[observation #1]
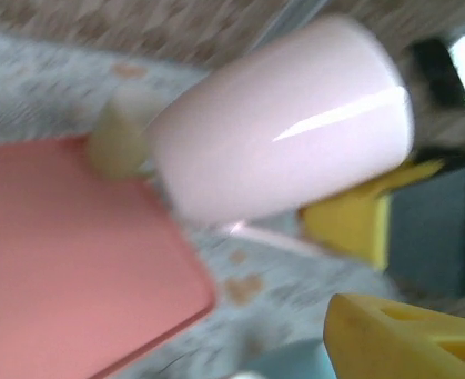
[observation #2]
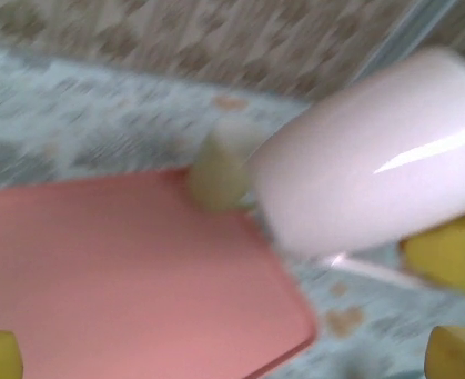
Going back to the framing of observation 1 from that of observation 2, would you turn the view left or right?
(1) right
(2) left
1
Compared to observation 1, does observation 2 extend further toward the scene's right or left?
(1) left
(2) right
1
